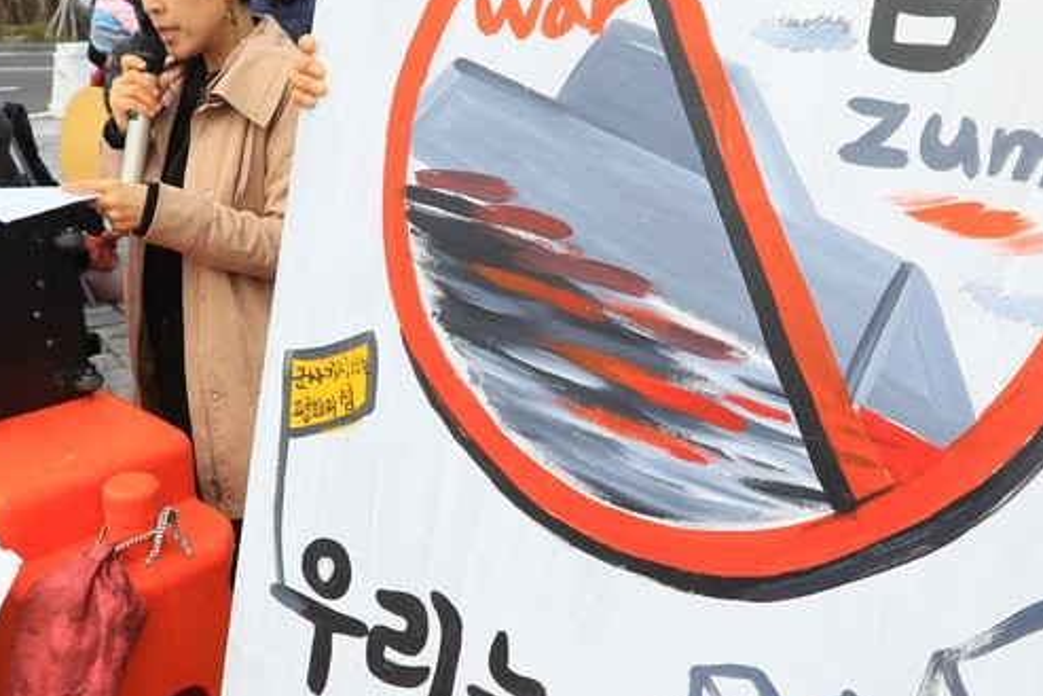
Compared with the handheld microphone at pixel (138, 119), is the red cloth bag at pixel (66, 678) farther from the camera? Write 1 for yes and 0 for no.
0
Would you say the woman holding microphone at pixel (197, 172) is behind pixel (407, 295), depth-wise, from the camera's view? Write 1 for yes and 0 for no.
1
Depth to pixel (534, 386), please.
Maybe 99.6 cm.
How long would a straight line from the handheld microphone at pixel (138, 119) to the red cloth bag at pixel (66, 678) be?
Roughly 73.2 cm.
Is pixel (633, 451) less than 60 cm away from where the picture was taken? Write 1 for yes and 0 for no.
0
